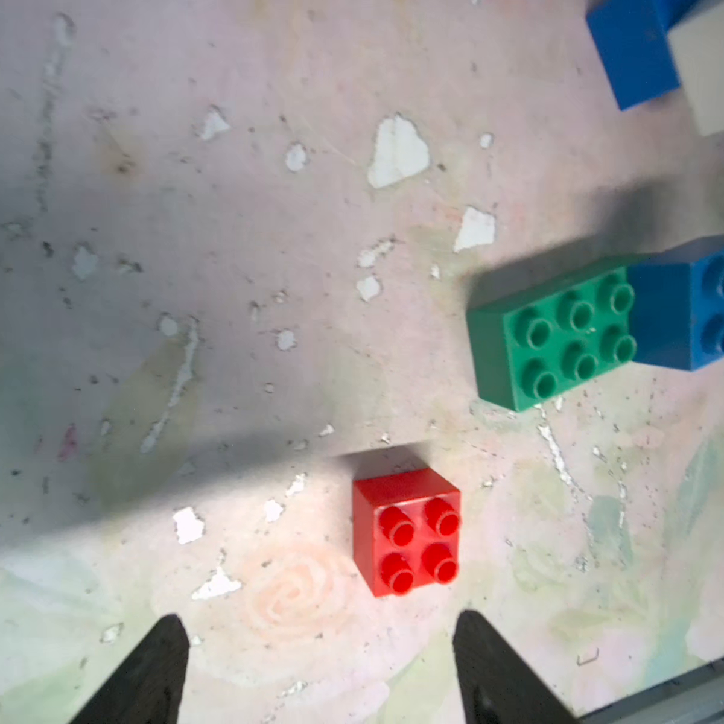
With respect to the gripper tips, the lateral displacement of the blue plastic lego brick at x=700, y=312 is 11.2 cm right.
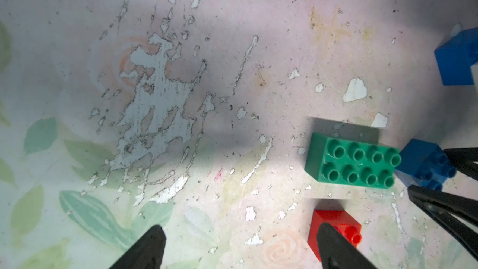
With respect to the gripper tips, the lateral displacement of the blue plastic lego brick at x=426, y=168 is 14.8 cm right.
